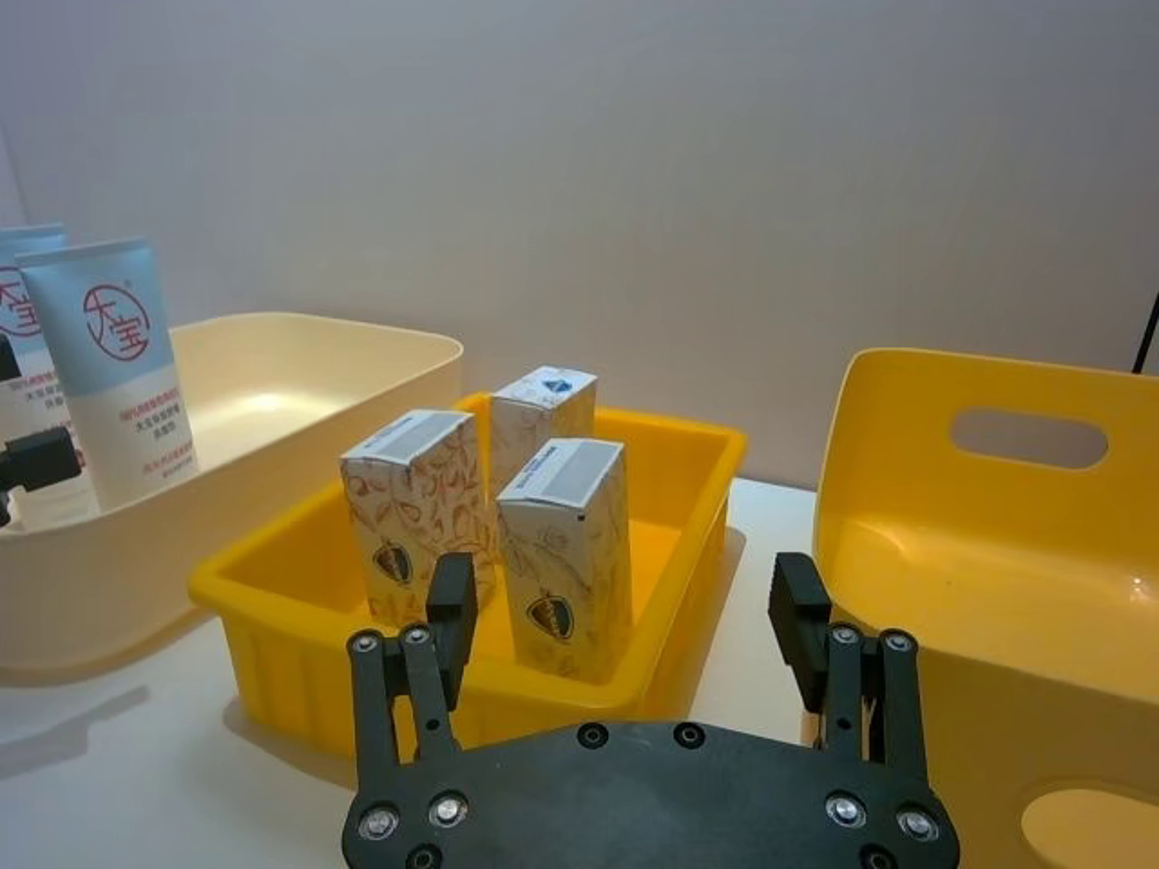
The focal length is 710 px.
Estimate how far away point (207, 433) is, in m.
0.58
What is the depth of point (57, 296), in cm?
32.8
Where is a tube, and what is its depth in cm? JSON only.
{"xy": [95, 294], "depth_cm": 33.9}
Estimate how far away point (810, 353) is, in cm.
47.6
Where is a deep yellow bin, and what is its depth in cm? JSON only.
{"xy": [312, 562], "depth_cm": 32.2}
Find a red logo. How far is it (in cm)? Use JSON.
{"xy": [118, 321], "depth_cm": 34.8}
